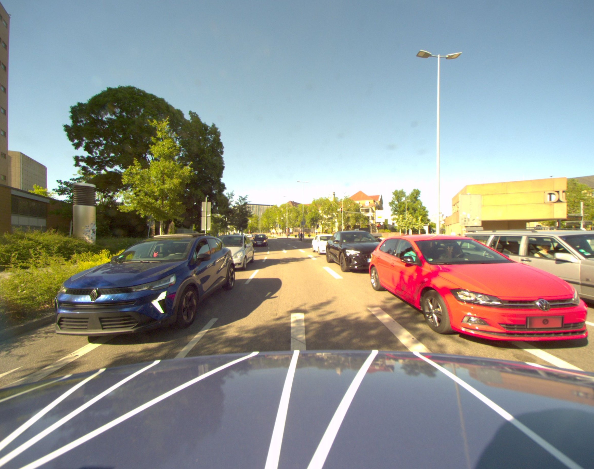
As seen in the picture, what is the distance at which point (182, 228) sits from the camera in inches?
1728

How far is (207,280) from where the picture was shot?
4920 mm

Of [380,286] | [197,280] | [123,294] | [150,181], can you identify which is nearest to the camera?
[123,294]

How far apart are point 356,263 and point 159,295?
6.53 m

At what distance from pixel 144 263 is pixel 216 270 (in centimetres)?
154

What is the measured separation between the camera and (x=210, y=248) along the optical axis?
19.0 ft

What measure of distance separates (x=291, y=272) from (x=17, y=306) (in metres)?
7.41

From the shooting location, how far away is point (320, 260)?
45.9ft

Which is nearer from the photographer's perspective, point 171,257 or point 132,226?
point 171,257

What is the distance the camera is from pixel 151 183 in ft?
32.0

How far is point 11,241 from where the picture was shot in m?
10.0

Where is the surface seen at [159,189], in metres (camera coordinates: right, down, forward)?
(-5.89, -1.89, 9.91)

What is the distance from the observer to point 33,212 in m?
20.6

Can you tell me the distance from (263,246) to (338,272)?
22009 mm

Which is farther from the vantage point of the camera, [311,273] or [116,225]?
[116,225]

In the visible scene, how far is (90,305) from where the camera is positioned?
303 centimetres

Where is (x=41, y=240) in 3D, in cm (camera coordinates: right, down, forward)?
(-1174, 29, 1065)

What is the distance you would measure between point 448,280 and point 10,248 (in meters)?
15.4

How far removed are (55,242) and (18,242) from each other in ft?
3.92

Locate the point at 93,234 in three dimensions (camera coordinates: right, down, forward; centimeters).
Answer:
(-1165, 0, 1324)

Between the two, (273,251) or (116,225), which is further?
(116,225)

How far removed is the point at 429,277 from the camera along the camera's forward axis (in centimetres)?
365

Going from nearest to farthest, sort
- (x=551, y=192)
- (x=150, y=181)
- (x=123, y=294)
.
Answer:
(x=123, y=294) → (x=150, y=181) → (x=551, y=192)
